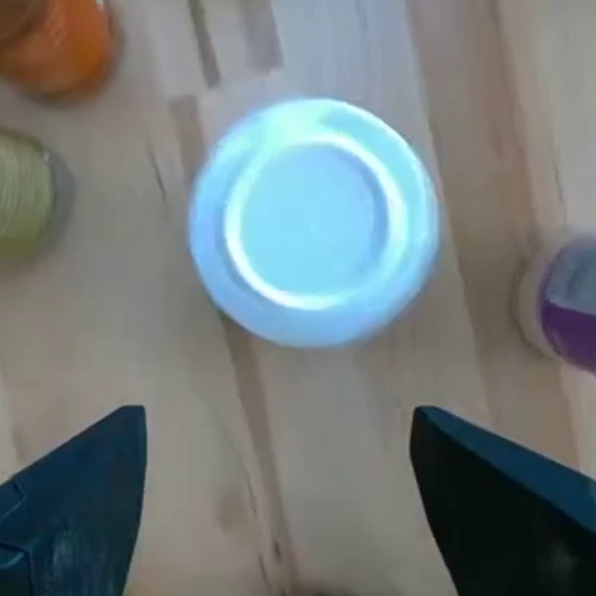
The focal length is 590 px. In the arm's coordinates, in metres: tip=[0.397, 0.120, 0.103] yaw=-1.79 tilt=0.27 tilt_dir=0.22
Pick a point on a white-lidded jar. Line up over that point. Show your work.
White-lidded jar: at (311, 222)
Spot straight below the gripper: (290, 343)
Error right in the image ≈ 0.005 m
Error up in the image ≈ 0.038 m
Image right, in the arm's axes = (cos(yaw), sin(yaw)) = (cos(-1.79), sin(-1.79)) = (-0.217, -0.976)
Image up, in the arm's axes = (-sin(yaw), cos(yaw)) = (0.976, -0.217)
Move = error right · image right + error up · image up = 0.005 · (-0.217, -0.976) + 0.038 · (0.976, -0.217) = (0.036, -0.013) m
New position = tip + move = (0.397, 0.120) + (0.036, -0.013) = (0.433, 0.107) m
Length of the move = √(0.036² + (-0.013)²) = 0.038 m
Lined up before moving (within 0.02 m)? 0.038 ≥ 0.02, so no
